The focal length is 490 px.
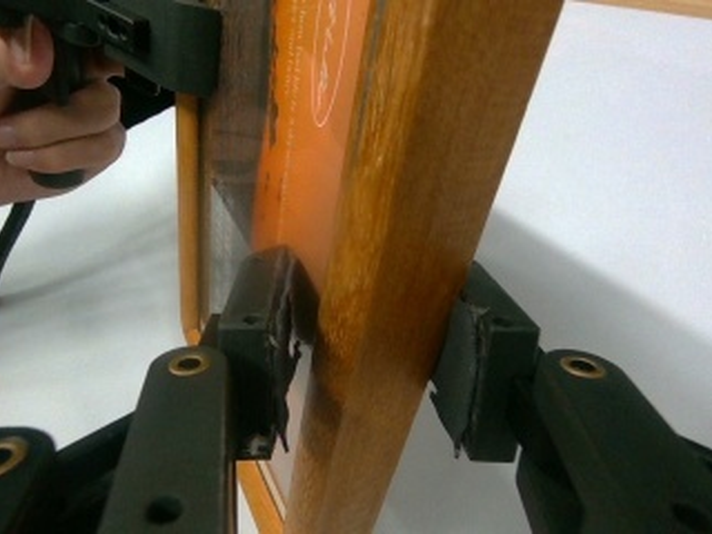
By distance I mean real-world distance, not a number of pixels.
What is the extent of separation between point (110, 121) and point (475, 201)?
0.630ft

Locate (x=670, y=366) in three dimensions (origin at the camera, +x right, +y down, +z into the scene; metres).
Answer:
(0.113, 0.036, 0.186)

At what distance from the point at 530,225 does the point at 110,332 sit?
24.0 cm

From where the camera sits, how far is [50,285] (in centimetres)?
32.2

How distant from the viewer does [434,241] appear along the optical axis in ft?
0.239

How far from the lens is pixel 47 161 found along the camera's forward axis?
0.204 metres

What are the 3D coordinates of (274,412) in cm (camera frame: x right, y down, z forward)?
(-1.3, 2.3, 7.6)

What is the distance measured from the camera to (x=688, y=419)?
0.173 m

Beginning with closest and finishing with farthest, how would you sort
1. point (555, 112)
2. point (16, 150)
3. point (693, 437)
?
point (693, 437), point (16, 150), point (555, 112)

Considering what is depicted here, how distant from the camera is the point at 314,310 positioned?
89 millimetres

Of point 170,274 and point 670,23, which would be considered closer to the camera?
point 170,274

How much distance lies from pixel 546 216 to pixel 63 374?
0.274 metres

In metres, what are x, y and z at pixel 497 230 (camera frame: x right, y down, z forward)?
(0.071, -0.019, 0.254)

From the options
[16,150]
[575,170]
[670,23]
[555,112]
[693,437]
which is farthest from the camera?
[670,23]

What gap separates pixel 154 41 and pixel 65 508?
4.69 inches

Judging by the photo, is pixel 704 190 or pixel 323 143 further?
pixel 704 190

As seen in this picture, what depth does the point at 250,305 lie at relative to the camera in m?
0.078

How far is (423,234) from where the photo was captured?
7.1cm

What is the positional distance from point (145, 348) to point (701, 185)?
0.950 feet

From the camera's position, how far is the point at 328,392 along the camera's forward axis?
8.3cm

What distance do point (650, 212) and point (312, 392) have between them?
8.44 inches

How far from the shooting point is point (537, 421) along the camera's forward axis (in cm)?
7.0
